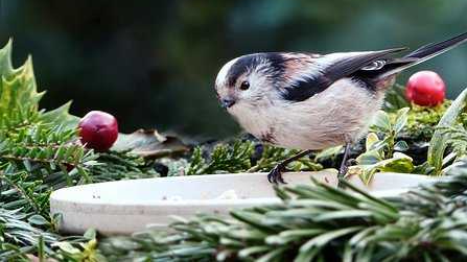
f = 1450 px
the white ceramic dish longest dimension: 14 centimetres
